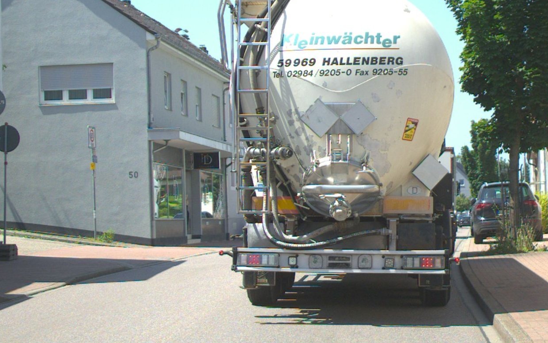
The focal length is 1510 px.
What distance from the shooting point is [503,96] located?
30614mm

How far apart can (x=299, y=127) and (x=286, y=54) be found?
0.78 metres

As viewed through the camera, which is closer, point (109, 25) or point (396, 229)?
point (396, 229)

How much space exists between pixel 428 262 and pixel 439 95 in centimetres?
182

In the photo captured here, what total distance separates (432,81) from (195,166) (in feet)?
125

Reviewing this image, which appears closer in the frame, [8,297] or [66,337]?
[66,337]

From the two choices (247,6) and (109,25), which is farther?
(109,25)

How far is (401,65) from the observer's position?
16.0m

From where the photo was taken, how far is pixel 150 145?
4818 cm

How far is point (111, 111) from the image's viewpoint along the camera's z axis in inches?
1904

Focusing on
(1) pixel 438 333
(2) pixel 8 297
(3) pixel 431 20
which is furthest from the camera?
(2) pixel 8 297

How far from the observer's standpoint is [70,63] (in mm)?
48592

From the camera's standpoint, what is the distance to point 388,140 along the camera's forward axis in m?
16.0

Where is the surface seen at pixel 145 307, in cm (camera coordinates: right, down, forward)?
(-166, 174, 1955)

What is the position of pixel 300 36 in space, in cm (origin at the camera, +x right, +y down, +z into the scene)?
(28, -143, 1619)

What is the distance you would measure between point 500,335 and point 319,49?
3.53m

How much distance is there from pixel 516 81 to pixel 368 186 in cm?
1408

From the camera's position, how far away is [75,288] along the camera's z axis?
24.7 meters

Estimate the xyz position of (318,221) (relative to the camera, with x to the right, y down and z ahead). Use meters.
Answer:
(0.49, 0.55, 16.62)

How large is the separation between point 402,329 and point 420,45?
2.99 meters

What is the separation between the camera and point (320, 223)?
655 inches

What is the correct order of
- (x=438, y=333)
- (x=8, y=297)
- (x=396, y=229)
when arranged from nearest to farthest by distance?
(x=438, y=333) → (x=396, y=229) → (x=8, y=297)

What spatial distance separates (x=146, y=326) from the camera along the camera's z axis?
54.2 feet
